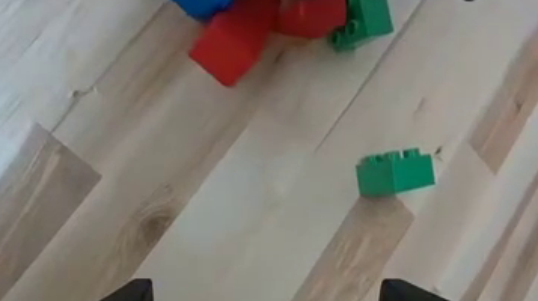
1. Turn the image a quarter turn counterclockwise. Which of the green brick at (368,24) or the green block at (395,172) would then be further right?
The green block
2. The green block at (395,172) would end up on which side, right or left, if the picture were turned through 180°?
Left
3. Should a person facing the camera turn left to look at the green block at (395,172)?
Yes
